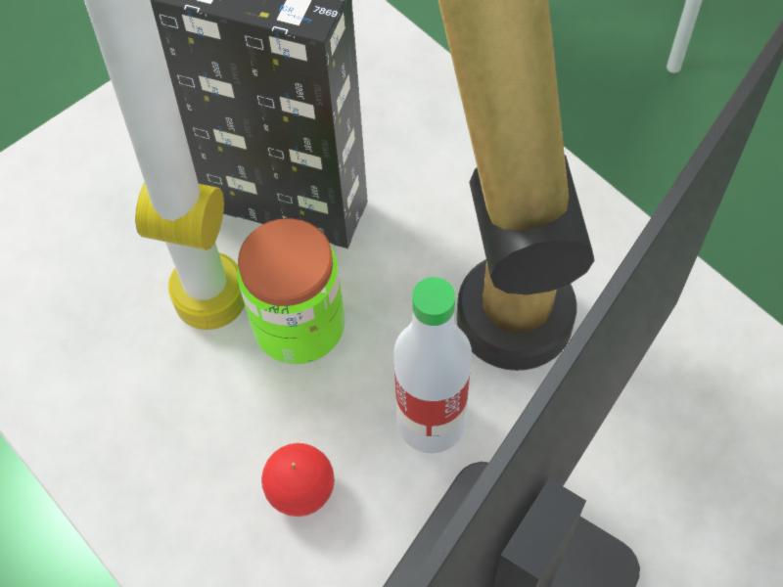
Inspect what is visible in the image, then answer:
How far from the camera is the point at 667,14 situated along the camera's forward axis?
2301mm

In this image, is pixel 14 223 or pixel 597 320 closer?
pixel 597 320

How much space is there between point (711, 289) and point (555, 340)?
0.171m

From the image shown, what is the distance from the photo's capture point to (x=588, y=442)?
2.626 ft

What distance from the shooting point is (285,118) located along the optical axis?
0.900 metres

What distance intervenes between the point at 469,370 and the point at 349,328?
0.633ft

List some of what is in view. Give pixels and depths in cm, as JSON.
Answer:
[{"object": "bottle", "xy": [432, 371], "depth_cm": 82.1}]

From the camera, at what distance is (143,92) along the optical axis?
2.463 ft

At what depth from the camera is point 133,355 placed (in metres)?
1.007

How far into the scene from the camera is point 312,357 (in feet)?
3.236

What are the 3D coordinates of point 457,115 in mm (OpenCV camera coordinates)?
(68, -182, 1129)

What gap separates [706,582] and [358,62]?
0.622m

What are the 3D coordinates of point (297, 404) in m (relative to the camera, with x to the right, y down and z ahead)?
(-0.084, 0.099, 0.980)

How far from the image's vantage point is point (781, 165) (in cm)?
211.2

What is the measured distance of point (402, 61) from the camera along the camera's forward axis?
1165 millimetres

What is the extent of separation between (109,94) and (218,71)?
1.057 feet

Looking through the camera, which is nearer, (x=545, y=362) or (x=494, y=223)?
(x=494, y=223)
